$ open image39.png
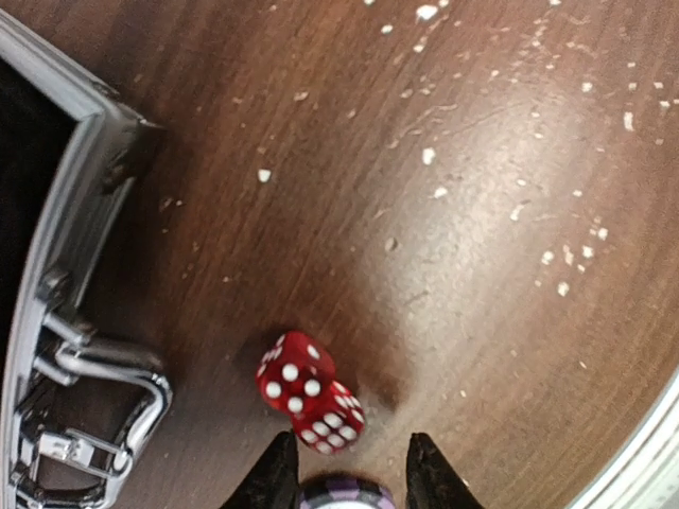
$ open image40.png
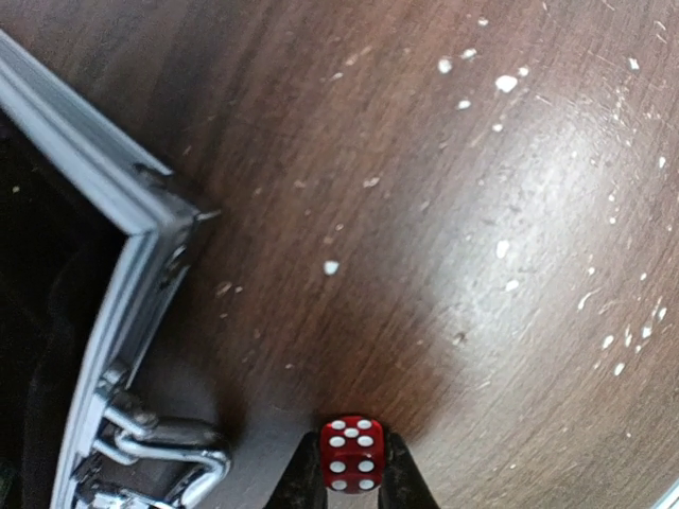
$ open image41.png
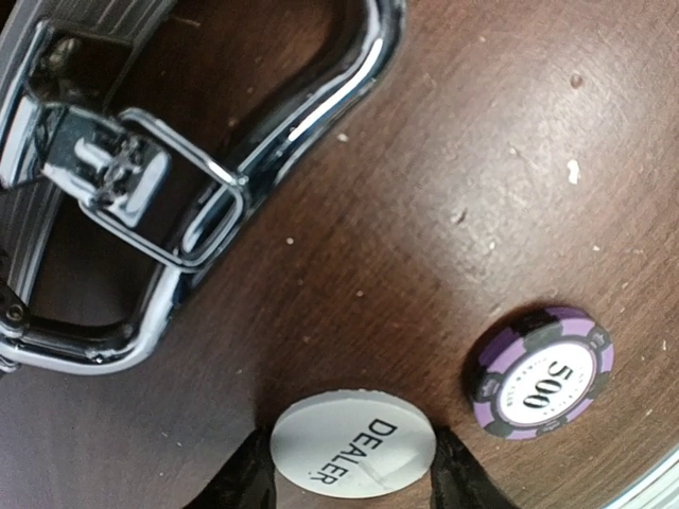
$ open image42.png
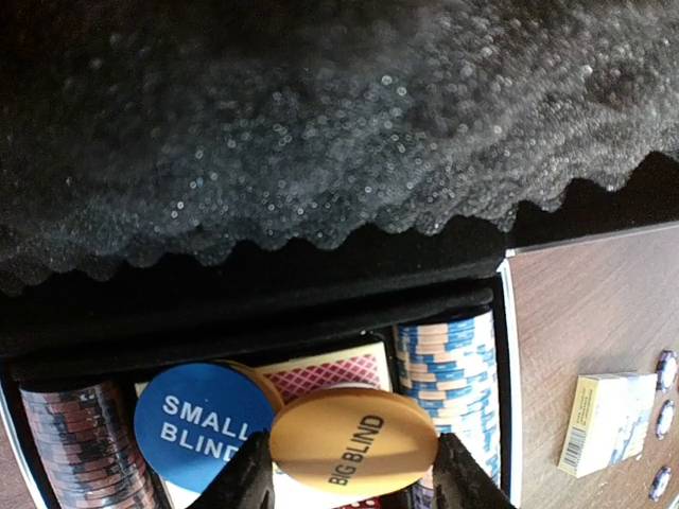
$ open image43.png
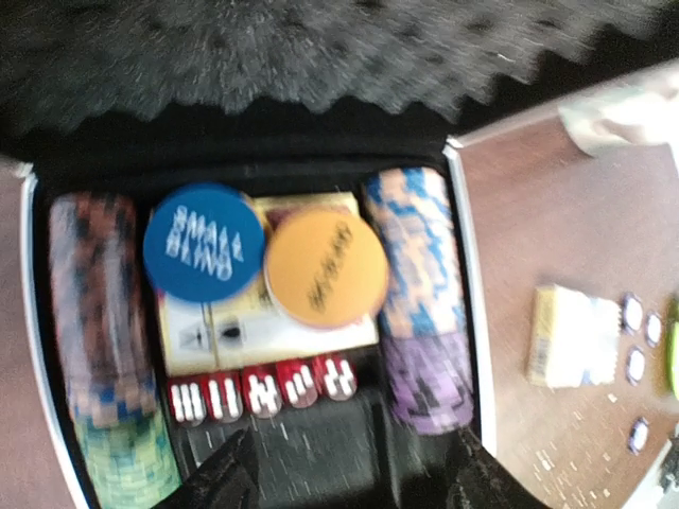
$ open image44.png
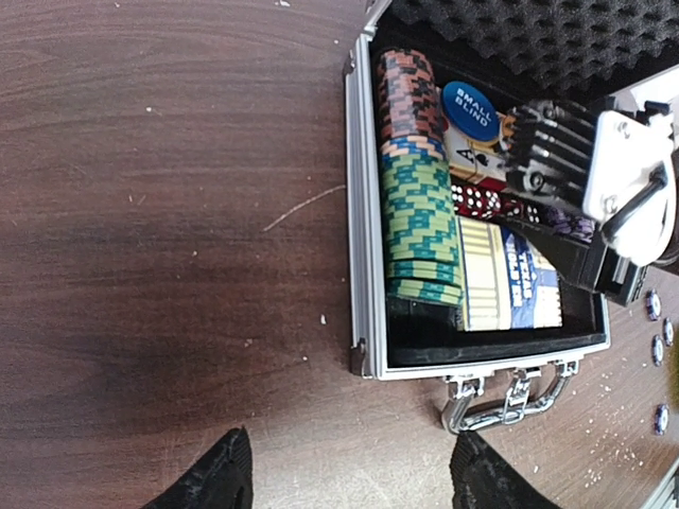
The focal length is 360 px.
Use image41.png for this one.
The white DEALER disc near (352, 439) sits 0.085m from the camera.
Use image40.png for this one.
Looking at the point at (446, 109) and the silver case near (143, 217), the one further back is the point at (446, 109).
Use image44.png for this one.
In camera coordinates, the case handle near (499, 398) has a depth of 0.208m.
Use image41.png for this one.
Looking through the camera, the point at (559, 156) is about 0.061m away.
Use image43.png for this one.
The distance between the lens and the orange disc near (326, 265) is 0.139m.
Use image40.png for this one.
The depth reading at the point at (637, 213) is 0.077m.
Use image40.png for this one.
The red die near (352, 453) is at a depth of 0.080m.
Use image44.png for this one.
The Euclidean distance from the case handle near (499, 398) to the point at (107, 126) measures 0.287m.
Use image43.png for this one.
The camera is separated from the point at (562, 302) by 0.210m.
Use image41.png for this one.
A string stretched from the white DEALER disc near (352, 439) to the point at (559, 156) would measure 0.082m.
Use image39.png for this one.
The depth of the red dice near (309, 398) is 0.086m.
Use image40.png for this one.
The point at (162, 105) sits 0.076m from the camera.
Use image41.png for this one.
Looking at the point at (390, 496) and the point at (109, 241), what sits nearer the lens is the point at (109, 241).
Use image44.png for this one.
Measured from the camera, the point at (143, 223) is 0.155m away.
